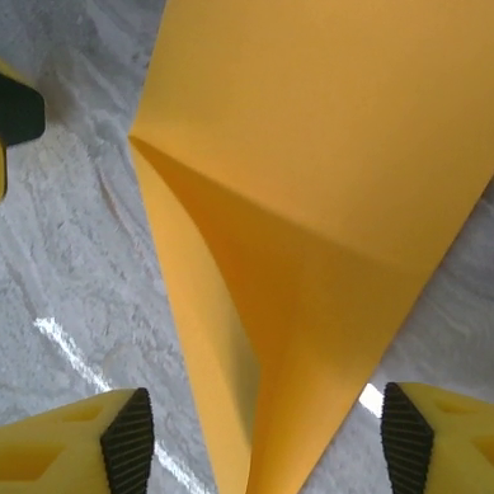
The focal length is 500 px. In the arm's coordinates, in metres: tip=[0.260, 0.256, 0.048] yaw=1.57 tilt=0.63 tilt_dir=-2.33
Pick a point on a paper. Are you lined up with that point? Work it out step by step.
Paper: pixel (352, 69)
Spot straight below the gripper: (332, 359)
Gap right in the image: about 0.007 m
Gap up in the image: about 0.071 m
Image right, in the arm's axes = (cos(yaw), sin(yaw)) = (cos(1.57), sin(1.57)) = (0.001, 1.000)
Image up, in the arm's axes = (-sin(yaw), cos(yaw)) = (-1.000, 0.001)
Move = gap right * image right + gap up * image up = 0.007 * (0.001, 1.000) + 0.071 * (-1.000, 0.001) = (-0.071, 0.007) m
New position = tip + move = (0.260, 0.256) + (-0.071, 0.007) = (0.189, 0.263) m
Length of the move = sqrt((-0.071)^2 + 0.007^2) = 0.071 m
Lined up (within 0.02 m)? 0.071 >= 0.02, so no
